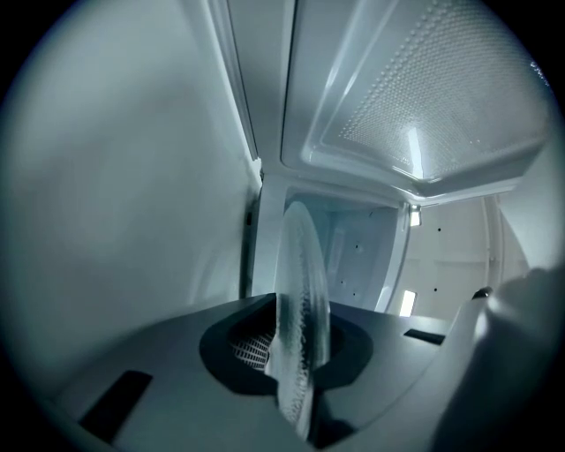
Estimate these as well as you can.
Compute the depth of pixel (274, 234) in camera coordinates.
15.5 cm
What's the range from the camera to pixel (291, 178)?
14.3 cm
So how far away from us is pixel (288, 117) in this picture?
6.1 cm
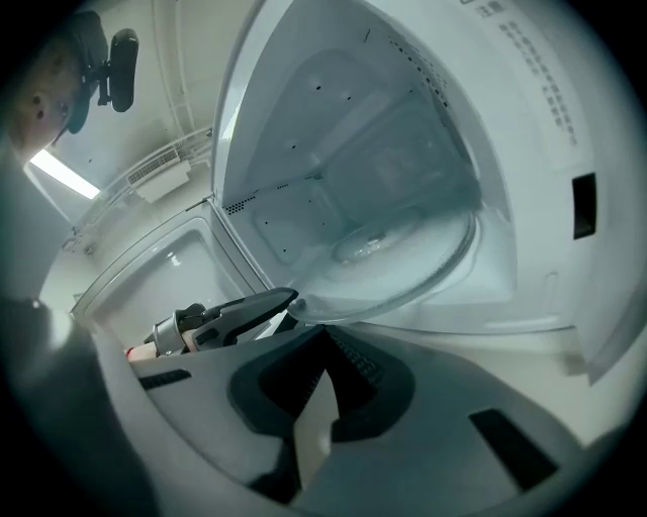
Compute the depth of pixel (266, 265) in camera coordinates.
25.5 cm
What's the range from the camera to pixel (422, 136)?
19.6 cm
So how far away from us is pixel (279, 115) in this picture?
12.1 cm
